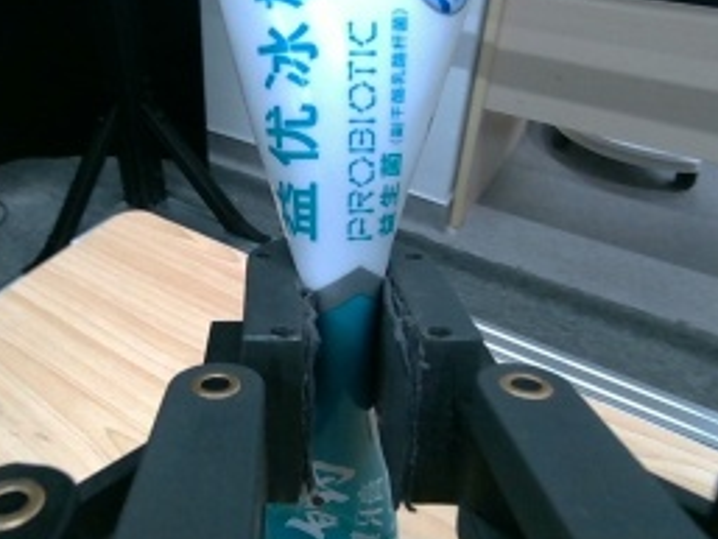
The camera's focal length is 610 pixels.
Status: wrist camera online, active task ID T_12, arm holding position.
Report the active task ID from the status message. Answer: The active task ID is T_12.
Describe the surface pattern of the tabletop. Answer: Light wood grain
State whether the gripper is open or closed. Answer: The gripper is closed around a tube.
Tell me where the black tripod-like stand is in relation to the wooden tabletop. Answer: The black stand is behind the wooden tabletop, toward the left of the view.
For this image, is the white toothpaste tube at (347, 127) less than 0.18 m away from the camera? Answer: yep
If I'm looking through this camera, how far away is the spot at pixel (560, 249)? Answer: 1.50 m
